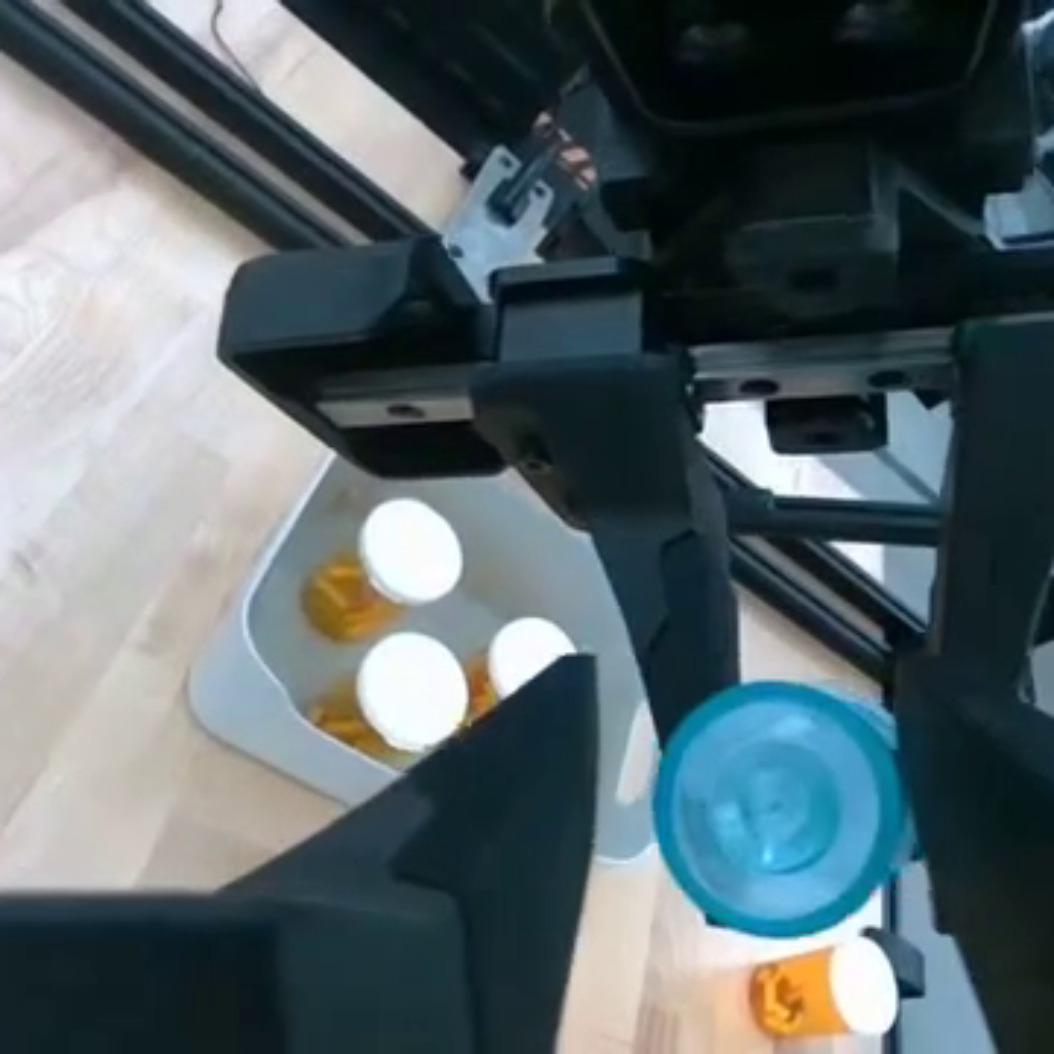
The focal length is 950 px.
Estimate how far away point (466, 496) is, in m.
0.44
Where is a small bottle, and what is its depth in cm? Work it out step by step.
Location: (402, 569)
Edges: (328, 633), (442, 519)
Span in the image = sqrt((442 - 328)^2 + (633 - 519)^2) = 161 px
True span ≈ 7.2 cm
Depth = focal length * true span / span in the image = 950 * 7.2 / 161 = 42.5 cm
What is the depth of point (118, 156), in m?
0.46
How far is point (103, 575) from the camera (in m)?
0.37
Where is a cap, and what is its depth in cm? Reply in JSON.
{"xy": [865, 985], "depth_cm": 47.4}
